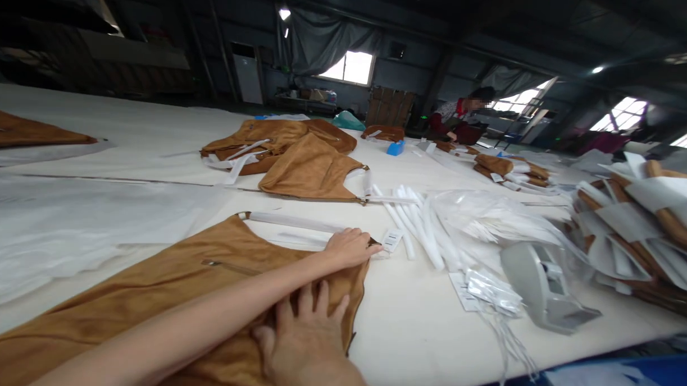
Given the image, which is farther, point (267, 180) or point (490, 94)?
point (490, 94)

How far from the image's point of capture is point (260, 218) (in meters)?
0.536

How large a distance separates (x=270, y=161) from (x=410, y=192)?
0.555 m

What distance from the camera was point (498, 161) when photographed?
940 mm

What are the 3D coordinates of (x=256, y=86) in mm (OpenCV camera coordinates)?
(-2187, -3668, 5060)

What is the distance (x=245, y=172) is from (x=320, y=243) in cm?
50.1

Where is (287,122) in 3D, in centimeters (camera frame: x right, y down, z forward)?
(-25.1, -43.8, 89.6)

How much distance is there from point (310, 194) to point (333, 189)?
88mm

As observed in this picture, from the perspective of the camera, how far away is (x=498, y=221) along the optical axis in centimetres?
44.7

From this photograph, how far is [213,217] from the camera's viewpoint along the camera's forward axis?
1.748 feet

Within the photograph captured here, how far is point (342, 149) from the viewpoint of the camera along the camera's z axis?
3.400 feet

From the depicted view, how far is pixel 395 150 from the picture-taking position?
1183mm

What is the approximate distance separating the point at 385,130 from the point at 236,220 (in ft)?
4.998

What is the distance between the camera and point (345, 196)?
2.057 feet

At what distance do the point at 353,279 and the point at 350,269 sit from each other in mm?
27

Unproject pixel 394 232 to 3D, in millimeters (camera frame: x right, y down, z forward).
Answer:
(150, 150, 508)

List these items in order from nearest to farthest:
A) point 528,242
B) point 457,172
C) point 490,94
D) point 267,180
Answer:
1. point 528,242
2. point 267,180
3. point 457,172
4. point 490,94

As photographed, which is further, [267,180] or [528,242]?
[267,180]

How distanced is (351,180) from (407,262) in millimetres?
490

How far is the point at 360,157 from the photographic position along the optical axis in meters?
1.051

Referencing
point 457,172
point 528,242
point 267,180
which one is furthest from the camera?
point 457,172

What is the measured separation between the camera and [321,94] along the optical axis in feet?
17.052
